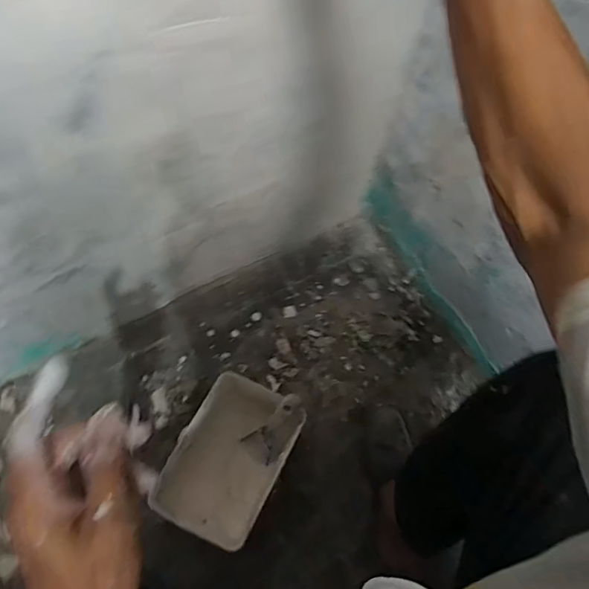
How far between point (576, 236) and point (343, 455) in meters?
0.659

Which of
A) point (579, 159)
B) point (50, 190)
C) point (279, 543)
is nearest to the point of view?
point (579, 159)

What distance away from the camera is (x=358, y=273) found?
3.413 feet

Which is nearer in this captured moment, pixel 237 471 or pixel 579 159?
pixel 579 159

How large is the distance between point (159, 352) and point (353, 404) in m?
0.403

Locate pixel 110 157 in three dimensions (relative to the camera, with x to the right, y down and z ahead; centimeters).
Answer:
(-23.2, -17.3, 58.4)

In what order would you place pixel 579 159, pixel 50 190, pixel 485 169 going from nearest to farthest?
pixel 579 159
pixel 485 169
pixel 50 190

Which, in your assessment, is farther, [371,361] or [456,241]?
[371,361]

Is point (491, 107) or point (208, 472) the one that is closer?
point (491, 107)

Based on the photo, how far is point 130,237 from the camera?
73.4cm

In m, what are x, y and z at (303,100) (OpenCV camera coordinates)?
(0.012, -0.274, 0.655)

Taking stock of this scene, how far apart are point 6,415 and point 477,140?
0.922 meters

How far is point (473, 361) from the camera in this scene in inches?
37.25

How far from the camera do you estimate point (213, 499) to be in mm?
801

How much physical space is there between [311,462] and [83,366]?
489mm

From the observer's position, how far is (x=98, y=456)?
29.7 centimetres

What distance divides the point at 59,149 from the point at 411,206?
24.72 inches

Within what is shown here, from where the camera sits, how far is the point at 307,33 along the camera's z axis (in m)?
0.569

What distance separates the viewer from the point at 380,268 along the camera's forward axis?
104.2 cm

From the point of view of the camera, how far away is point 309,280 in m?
1.036

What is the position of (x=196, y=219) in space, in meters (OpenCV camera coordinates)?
(-0.165, -0.126, 0.783)

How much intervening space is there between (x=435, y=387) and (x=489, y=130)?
0.701m

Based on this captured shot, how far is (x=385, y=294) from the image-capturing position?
102.9 cm
